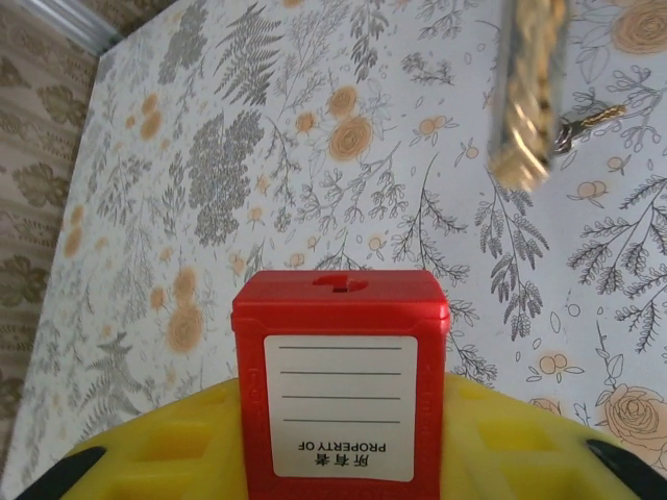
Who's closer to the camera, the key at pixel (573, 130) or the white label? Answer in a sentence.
Comparing the key at pixel (573, 130) with the white label, the nearer to the camera is the white label.
